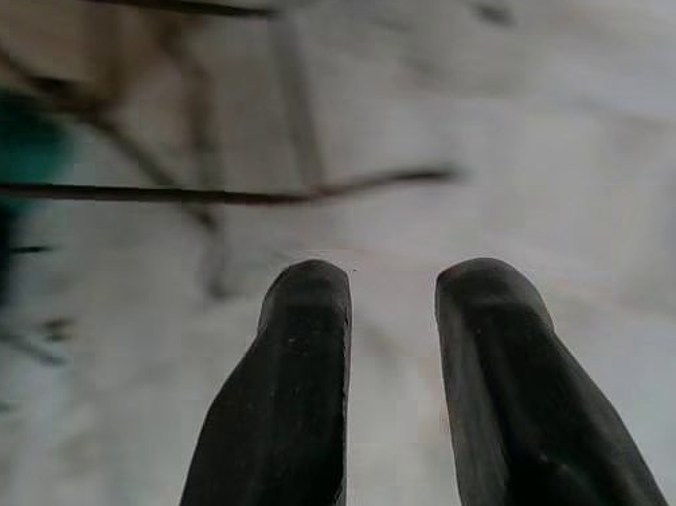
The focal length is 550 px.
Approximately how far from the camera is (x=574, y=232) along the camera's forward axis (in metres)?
0.749

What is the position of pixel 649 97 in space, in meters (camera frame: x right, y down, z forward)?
(0.427, -0.213, 0.732)

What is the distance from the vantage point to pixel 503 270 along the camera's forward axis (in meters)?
0.093

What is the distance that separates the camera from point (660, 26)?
739mm

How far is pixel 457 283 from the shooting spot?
85mm

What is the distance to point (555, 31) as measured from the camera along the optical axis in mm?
816

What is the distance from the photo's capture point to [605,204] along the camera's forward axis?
2.417ft

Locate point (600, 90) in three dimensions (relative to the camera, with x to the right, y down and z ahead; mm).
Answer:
(373, -231, 765)

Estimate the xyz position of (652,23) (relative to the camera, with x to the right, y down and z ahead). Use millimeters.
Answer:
(438, -320, 744)

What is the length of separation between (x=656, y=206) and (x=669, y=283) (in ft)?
0.344

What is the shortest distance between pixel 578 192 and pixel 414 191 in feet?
0.876

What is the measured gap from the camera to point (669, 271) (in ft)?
2.248

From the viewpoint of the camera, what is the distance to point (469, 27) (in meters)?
0.914

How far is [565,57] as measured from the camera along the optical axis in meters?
0.800

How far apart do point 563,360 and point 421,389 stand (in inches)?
31.75

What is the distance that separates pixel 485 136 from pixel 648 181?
0.245 meters
